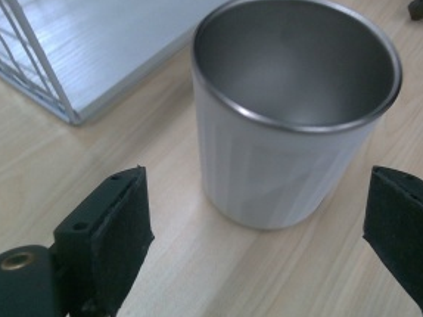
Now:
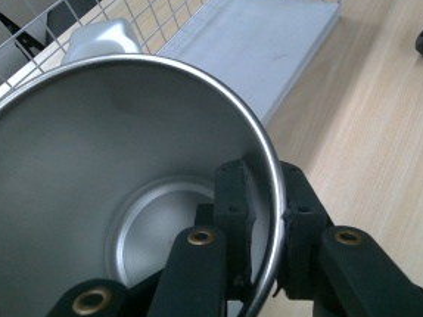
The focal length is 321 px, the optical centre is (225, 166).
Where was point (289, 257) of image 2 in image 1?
on the gripper
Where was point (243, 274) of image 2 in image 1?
on the gripper
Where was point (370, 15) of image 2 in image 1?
out of view
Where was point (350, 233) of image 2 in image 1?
on the gripper
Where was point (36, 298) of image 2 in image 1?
out of view
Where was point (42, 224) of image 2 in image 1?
out of view
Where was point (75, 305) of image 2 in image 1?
on the gripper
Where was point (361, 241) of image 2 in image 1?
on the gripper
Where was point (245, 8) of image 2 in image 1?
out of view
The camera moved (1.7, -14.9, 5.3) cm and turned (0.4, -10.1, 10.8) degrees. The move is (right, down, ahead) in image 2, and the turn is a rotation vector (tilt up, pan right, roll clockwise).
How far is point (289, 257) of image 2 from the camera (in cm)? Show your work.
Same point in image 1: it moves with the camera, so can't triangulate
Depth by eye: about 8.1 cm
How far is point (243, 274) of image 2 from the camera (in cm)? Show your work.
Same point in image 1: it moves with the camera, so can't triangulate
Depth by eye: about 8.0 cm
